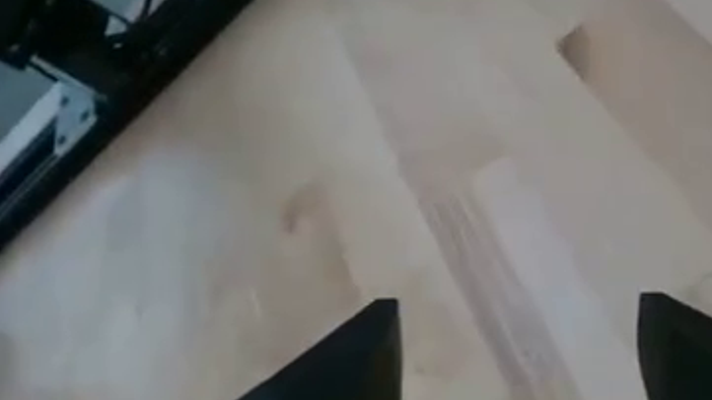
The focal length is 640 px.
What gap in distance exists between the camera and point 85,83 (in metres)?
0.51

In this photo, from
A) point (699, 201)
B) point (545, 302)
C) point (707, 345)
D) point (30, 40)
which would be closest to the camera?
point (707, 345)

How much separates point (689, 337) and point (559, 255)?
16.0 centimetres

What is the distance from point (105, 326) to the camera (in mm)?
437

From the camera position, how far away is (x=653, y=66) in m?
0.24

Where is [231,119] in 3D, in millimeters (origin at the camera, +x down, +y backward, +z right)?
(-54, -442, -80)

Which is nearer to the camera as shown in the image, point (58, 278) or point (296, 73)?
point (296, 73)

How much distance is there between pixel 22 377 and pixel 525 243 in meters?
0.39

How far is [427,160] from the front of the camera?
0.30 m

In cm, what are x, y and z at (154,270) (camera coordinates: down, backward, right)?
(4.5, -42.5, -12.4)

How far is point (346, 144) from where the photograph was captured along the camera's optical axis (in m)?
0.35

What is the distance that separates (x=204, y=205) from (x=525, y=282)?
0.24 meters

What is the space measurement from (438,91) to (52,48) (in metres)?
0.31

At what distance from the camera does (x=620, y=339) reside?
20.7cm

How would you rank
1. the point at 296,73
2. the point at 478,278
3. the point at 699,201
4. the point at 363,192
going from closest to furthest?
the point at 699,201, the point at 478,278, the point at 363,192, the point at 296,73

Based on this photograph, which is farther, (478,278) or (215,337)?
(215,337)

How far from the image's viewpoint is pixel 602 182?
0.775 ft

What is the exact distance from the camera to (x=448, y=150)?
11.73 inches

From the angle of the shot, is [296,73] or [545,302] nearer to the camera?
[545,302]

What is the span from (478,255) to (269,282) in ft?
0.42

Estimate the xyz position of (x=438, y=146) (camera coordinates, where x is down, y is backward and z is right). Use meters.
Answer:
(-0.025, -0.304, 0.040)

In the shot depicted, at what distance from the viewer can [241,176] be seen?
0.41 m

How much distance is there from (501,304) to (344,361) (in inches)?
6.91
